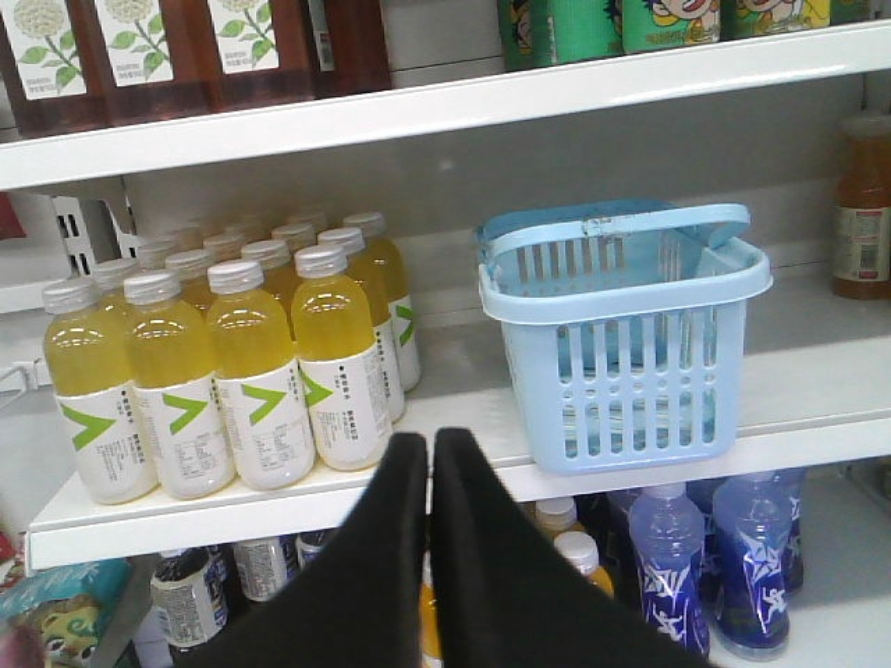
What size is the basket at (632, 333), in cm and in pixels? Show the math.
Real size ~ 16.5 cm
Endpoints: (505, 346), (744, 322)
Size in the image = sqrt((744 - 505)**2 + (346 - 322)**2) = 240 px
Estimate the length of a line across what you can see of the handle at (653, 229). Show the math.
Real size ~ 17.7 cm
Endpoints: (496, 238), (748, 224)
Size in the image = sqrt((748 - 496)**2 + (238 - 224)**2) = 252 px
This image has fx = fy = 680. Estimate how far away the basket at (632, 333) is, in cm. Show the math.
Distance from the camera = focal length * real size / size in the image = 680 * 16.5 / 240 = 46.8 cm
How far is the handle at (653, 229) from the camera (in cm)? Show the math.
Distance from the camera = focal length * real size / size in the image = 680 * 17.7 / 252 = 47.8 cm
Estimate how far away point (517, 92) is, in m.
0.459
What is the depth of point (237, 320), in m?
0.523
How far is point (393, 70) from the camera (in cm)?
78.0
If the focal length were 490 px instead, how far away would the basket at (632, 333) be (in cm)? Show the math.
Distance from the camera = focal length * real size / size in the image = 490 * 16.5 / 240 = 33.7 cm
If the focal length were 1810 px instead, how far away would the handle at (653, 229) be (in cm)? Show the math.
Distance from the camera = focal length * real size / size in the image = 1810 * 17.7 / 252 = 127.1 cm
